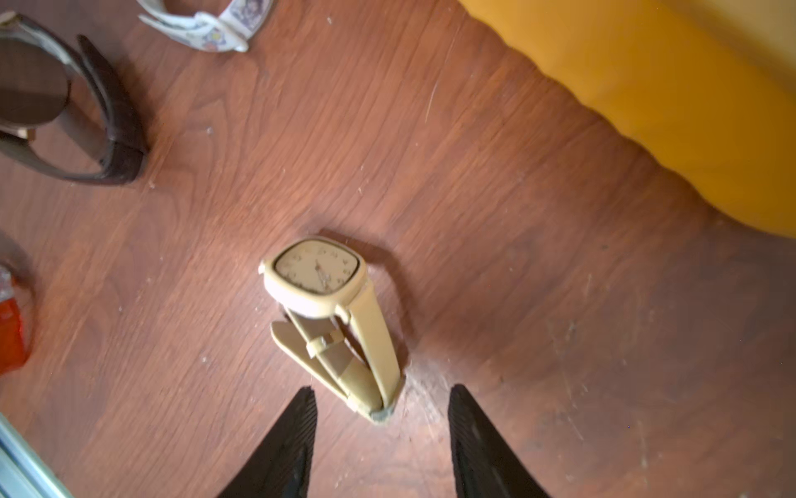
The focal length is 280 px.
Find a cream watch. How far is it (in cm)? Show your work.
Location: (316, 279)
Edge pixels: (300, 241), (355, 410)
Size in the image = √((355 − 300)² + (410 − 241)²) = 178 px
Real size ≈ 6.9 cm
Depth = focal length × real size ÷ size in the image = 280 × 6.9 ÷ 178 = 10.9 cm
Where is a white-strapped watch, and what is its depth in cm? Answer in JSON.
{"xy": [211, 33], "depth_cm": 11.0}
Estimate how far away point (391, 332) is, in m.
0.118
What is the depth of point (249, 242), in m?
0.126
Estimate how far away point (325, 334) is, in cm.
11.6
